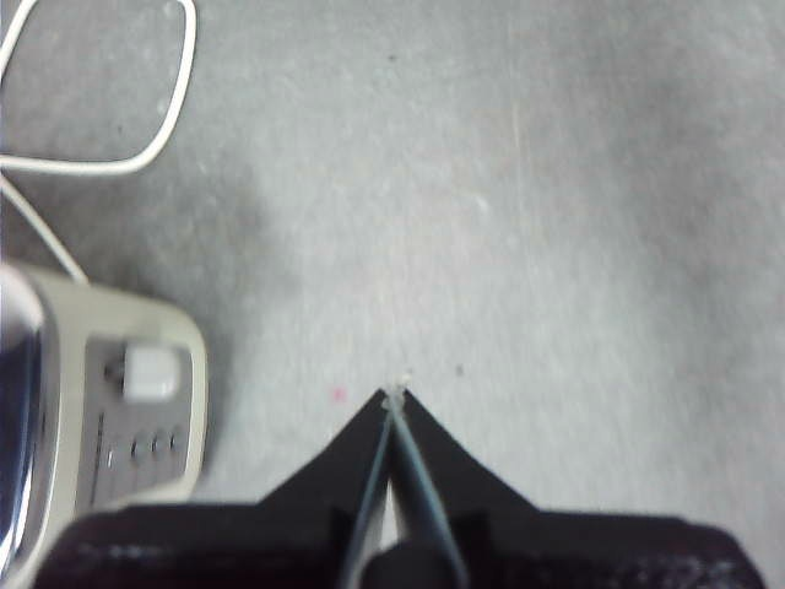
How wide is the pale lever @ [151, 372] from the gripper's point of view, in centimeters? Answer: 2.7 cm
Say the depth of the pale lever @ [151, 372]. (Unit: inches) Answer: 10.6 in
